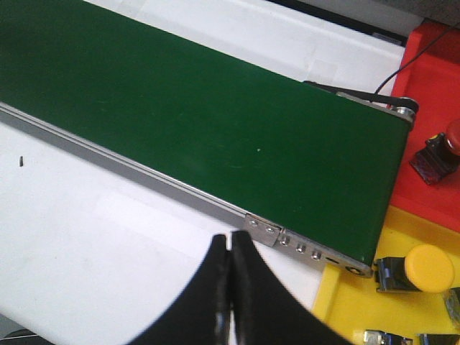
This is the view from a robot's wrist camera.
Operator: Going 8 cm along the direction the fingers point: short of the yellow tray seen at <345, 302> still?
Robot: Yes
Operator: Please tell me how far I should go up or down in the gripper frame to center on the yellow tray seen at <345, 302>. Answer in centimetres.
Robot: The gripper should go 17 cm down.
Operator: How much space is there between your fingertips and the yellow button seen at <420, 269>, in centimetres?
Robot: approx 22 cm
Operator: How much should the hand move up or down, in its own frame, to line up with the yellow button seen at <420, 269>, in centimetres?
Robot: Go 10 cm down.
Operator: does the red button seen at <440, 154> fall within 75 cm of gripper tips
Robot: Yes
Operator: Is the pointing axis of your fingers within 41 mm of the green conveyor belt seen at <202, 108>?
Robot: Yes
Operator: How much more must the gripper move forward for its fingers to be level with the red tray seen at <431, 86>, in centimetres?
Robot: Approx. 34 cm.
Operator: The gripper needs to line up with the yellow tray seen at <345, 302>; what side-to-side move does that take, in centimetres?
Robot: My estimate is 11 cm to the right.
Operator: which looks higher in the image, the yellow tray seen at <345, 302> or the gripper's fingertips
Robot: The gripper's fingertips are higher in the image.
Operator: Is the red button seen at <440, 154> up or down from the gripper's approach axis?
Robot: You'd move down.
